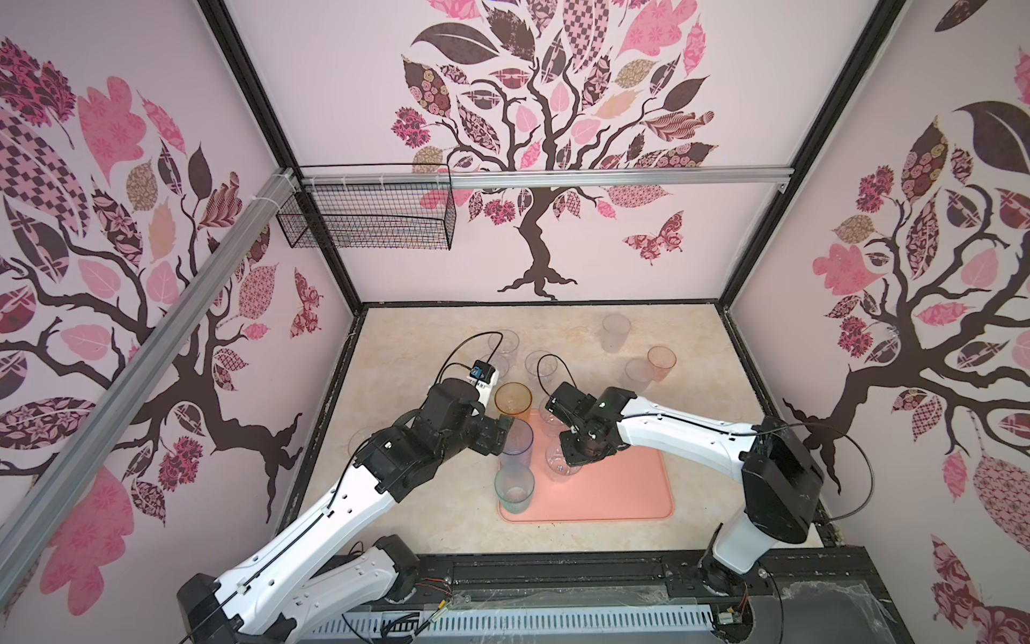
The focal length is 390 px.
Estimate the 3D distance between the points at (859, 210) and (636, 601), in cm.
88.8
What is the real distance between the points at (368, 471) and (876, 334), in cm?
93.0
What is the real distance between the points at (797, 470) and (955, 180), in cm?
54.4
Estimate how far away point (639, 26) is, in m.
0.73
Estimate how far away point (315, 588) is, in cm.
52.2
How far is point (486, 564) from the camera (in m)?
0.79
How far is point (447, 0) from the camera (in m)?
0.70
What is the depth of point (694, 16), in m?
0.72
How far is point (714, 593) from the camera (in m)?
0.73
